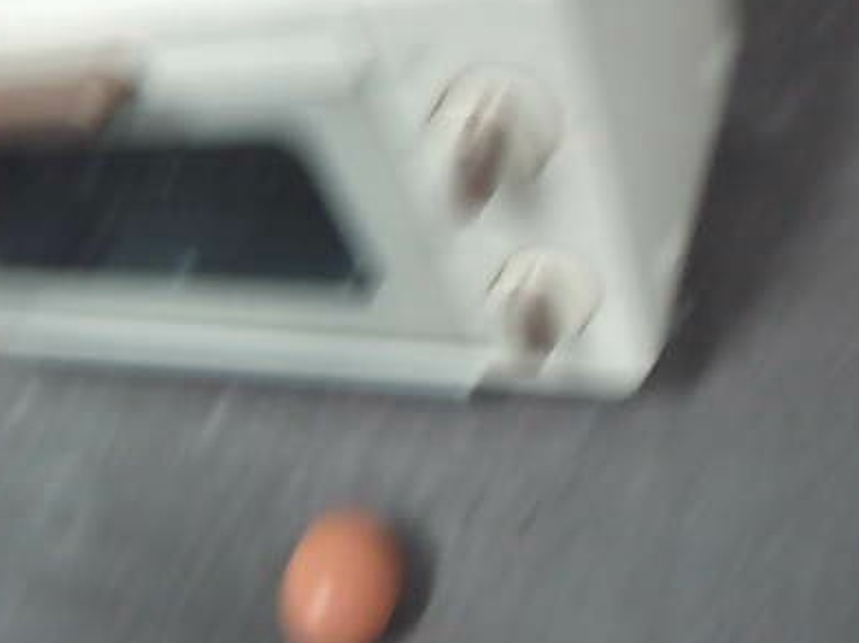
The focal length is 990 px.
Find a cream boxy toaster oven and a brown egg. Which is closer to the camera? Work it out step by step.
Cream boxy toaster oven: at (328, 159), depth ≈ 33.1 cm
Brown egg: at (343, 576), depth ≈ 36.4 cm
Depths: 33.1 < 36.4
Closer: cream boxy toaster oven
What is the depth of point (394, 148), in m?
0.31
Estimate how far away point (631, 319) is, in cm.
34.8
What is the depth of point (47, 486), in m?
0.49
